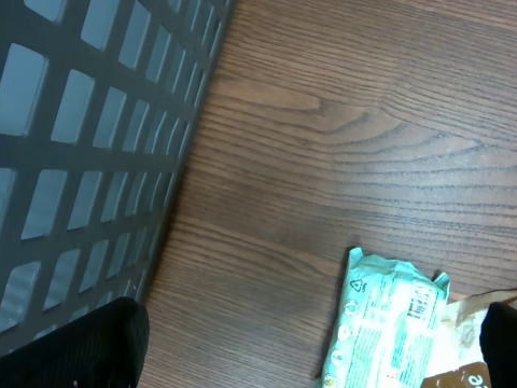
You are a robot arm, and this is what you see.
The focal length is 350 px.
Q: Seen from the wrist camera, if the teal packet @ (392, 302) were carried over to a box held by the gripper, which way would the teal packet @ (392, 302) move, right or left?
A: left
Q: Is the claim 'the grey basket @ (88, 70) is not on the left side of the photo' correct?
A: no
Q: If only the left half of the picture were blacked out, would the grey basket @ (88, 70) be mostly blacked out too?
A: yes
